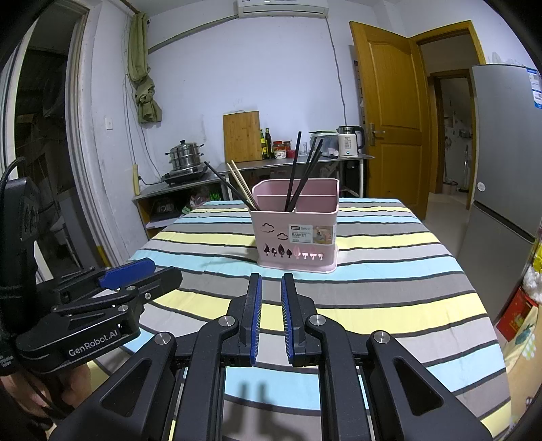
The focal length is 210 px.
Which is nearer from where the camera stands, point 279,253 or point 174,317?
point 174,317

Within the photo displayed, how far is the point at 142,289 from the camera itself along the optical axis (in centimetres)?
12.1

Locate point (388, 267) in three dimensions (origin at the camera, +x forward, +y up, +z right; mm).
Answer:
(316, -69, 207)

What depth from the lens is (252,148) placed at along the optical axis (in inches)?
65.07

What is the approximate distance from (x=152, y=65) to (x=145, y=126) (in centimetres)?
63.4

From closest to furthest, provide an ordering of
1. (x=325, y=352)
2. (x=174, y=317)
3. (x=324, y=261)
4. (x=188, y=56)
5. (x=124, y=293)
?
(x=325, y=352) < (x=124, y=293) < (x=174, y=317) < (x=324, y=261) < (x=188, y=56)

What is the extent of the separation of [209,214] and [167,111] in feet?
4.86

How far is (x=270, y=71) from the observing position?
1.45m

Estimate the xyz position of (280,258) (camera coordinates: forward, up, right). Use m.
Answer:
(0.366, -0.053, 0.020)

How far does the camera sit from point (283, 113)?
161.4cm

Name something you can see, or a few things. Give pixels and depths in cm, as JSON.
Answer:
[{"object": "kettle", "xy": [351, 141], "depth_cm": 132.7}, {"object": "steamer pot", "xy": [185, 154], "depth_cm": 138.3}, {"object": "wooden cutting board", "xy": [242, 136], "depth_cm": 162.3}, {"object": "yellow door", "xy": [390, 112], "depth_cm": 133.2}]

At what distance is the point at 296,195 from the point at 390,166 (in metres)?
1.64

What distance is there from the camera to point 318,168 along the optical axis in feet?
5.65

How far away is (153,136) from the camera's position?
5.113 ft

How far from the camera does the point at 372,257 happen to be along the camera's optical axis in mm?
349

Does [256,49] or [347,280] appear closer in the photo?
[347,280]

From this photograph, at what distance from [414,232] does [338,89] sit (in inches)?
68.74

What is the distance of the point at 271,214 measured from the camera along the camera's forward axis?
33.1 centimetres
